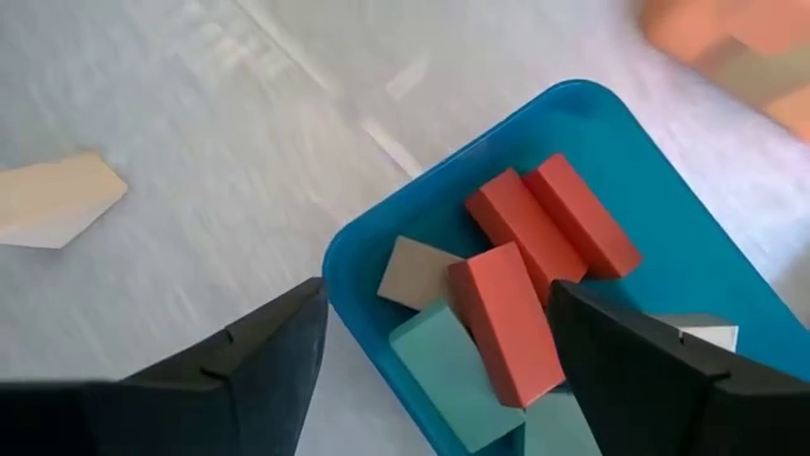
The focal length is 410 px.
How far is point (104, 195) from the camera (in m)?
0.197
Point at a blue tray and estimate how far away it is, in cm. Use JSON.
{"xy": [696, 276], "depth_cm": 16.3}
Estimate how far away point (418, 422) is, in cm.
13.2
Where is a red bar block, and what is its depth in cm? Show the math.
Position in the image: (499, 305)
Edges: (478, 254), (535, 399)
Span in pixels = √((535 - 478)² + (399 - 254)²) = 156 px
Real span ≈ 6.0 cm
Distance from the camera = focal length · real span / span in pixels = 410 · 6.0 / 156 = 15.8 cm
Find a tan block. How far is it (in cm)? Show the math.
Position in the image: (57, 195)
Edges: (52, 163), (69, 241)
Span in pixels = √((69 - 52)² + (241 - 163)²) = 80 px
Real span ≈ 3.7 cm
Distance from the camera = focal length · real span / span in pixels = 410 · 3.7 / 80 = 19.0 cm
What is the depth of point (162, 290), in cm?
19.8
